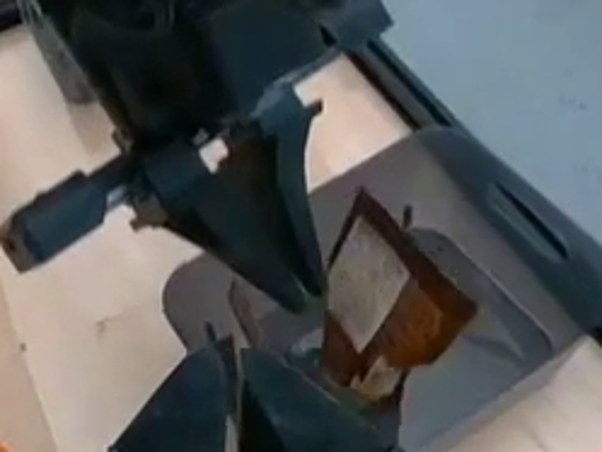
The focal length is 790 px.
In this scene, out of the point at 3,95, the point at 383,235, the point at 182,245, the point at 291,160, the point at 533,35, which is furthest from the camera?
the point at 533,35

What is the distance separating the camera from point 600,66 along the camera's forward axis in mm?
1777

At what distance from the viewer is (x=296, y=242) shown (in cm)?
32.3

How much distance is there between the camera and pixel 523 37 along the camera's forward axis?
184.1 cm

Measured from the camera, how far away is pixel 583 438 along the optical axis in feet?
1.441

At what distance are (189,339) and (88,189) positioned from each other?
141 mm

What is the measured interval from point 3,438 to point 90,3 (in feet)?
0.923

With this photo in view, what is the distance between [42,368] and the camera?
46.2 cm

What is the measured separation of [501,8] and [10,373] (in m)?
1.669

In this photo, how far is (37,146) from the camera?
1.871 feet

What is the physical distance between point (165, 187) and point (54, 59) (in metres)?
0.334

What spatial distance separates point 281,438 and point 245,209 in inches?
9.37

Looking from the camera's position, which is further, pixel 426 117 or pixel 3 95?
pixel 3 95

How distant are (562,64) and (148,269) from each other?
58.15 inches

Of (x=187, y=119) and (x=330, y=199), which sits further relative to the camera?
(x=330, y=199)

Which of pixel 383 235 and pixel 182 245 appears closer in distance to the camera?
pixel 383 235

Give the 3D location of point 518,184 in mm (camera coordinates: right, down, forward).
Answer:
(112, -22, 447)

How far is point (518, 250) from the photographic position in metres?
0.469

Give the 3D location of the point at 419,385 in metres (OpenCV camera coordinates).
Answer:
(0.063, 0.089, 0.455)

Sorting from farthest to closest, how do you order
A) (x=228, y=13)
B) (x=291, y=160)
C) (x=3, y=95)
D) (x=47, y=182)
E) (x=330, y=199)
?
1. (x=3, y=95)
2. (x=47, y=182)
3. (x=330, y=199)
4. (x=291, y=160)
5. (x=228, y=13)

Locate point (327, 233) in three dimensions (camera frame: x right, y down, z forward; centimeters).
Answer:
(1.2, 0.4, 44.9)

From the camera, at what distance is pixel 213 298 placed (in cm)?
40.0

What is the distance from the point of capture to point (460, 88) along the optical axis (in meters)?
1.756
